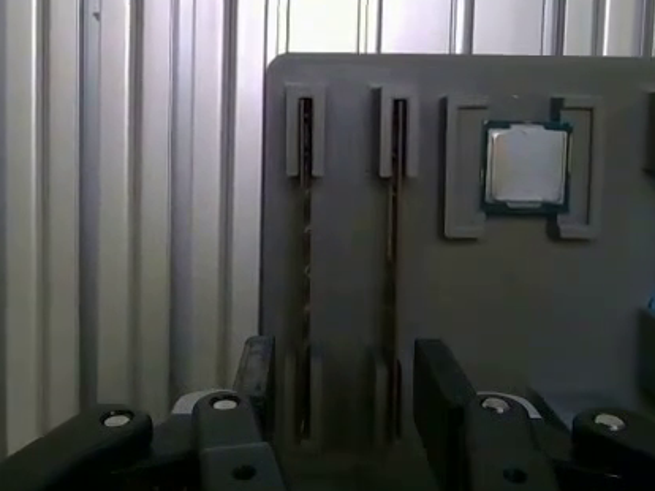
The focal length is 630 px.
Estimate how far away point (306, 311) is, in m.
0.264
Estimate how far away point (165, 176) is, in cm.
26.6
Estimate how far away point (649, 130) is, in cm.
25.9
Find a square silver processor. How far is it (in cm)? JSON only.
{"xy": [527, 156], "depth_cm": 24.9}
